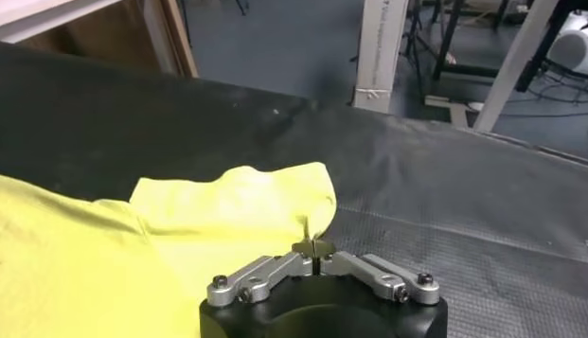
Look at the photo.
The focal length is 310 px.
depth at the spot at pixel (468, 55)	222.3 centimeters.
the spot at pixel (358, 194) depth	26.2 centimeters.
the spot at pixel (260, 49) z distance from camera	235.0 centimeters.
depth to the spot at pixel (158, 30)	105.4 centimeters.
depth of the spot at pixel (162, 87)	39.0 centimeters.
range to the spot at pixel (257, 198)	25.9 centimeters.
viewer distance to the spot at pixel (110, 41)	96.3 centimeters.
